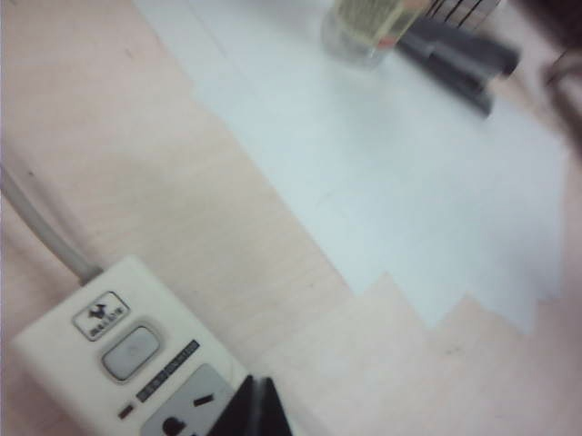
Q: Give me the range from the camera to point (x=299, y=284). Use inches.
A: 9.5in.
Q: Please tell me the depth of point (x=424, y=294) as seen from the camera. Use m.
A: 0.275m.
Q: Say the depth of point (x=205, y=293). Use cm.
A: 21.6cm.
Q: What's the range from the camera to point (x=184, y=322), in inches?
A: 6.8in.
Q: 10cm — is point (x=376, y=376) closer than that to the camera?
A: Nope.
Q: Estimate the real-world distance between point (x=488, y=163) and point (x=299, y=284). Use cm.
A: 23.3cm.
